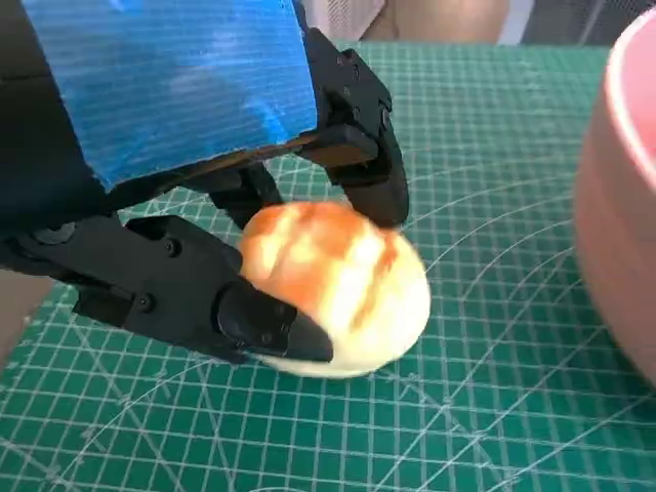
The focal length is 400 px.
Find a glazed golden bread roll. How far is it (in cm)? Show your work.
Position in the image: (320, 256)
Edge pixels: (321, 202), (352, 375)
Apparent size = sqrt((352 - 321)^2 + (375 - 202)^2) = 176 px
Real size: about 6.5 cm
Distance from the camera = focal length * real size / apparent size = 400 * 6.5 / 176 = 14.8 cm
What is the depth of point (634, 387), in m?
0.158
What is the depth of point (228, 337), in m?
0.092
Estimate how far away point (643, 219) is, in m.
0.093
